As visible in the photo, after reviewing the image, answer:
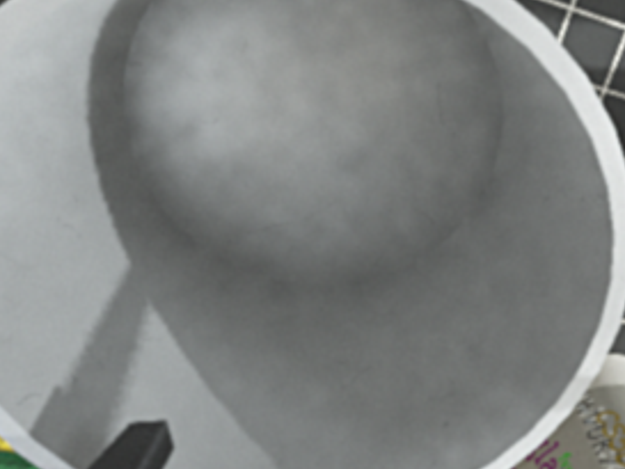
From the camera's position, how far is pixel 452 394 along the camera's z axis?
0.412 feet

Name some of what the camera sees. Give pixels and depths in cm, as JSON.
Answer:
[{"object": "mug", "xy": [257, 184], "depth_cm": 17.0}]

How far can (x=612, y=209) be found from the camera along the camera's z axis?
0.281 feet

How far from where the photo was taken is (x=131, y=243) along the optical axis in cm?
15.3

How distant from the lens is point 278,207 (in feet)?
0.564

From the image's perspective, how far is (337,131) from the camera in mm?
163
